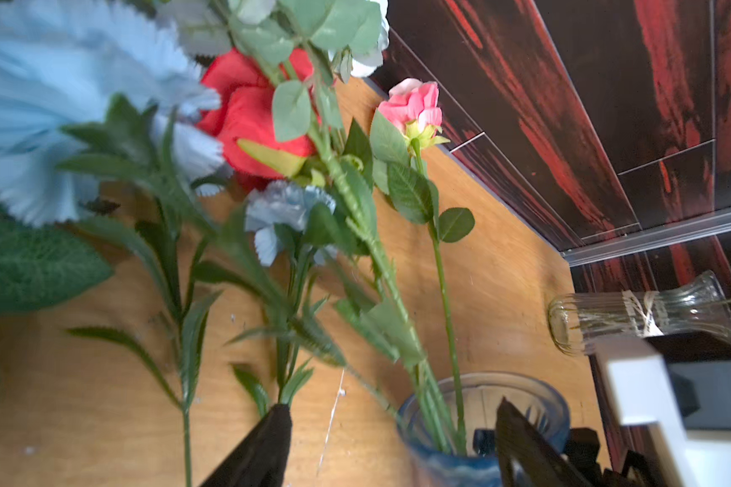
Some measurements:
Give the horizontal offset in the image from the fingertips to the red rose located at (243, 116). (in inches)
2.5 to the left
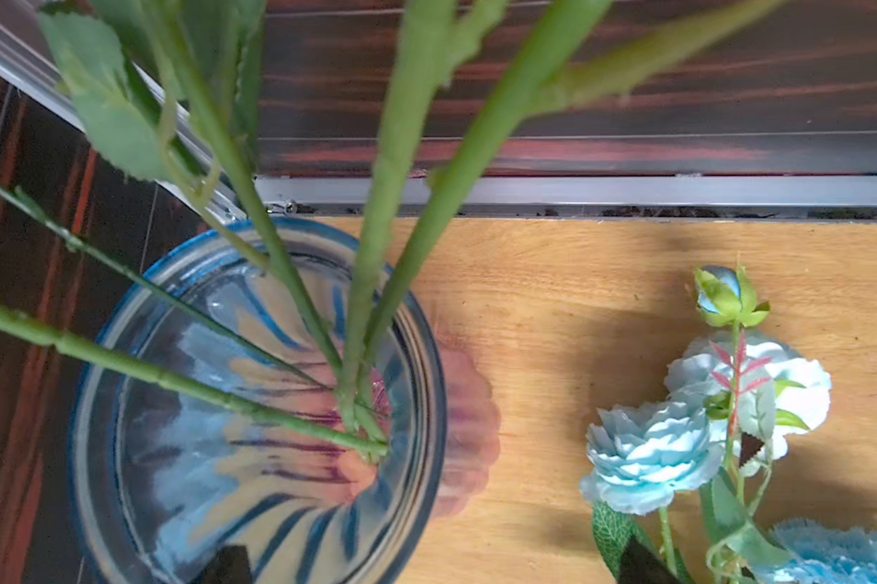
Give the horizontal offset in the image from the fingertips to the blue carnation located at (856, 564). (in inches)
8.2 to the right
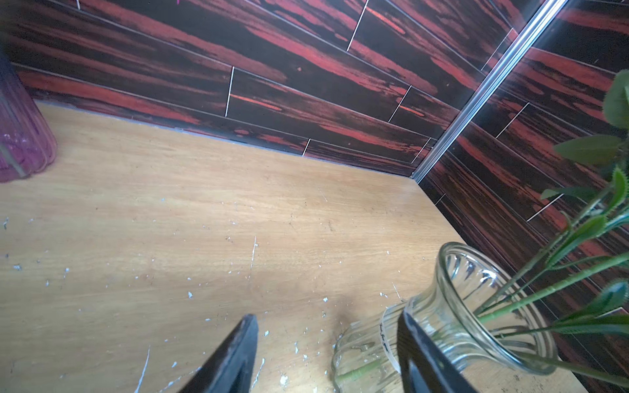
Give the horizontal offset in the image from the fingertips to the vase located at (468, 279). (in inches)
5.3 to the right
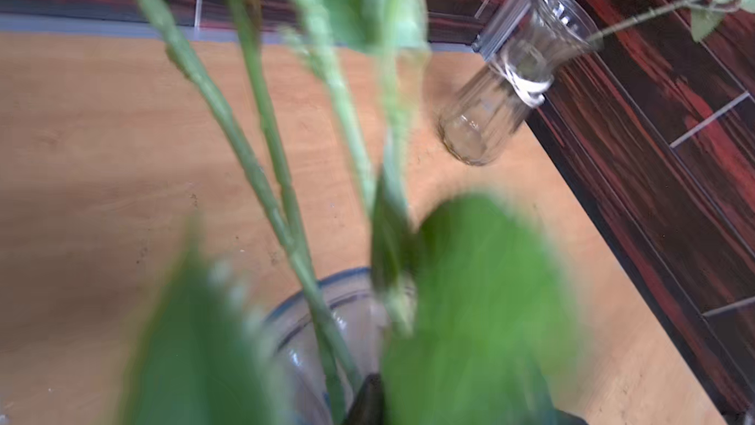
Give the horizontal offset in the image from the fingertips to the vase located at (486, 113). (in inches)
2.8 to the right
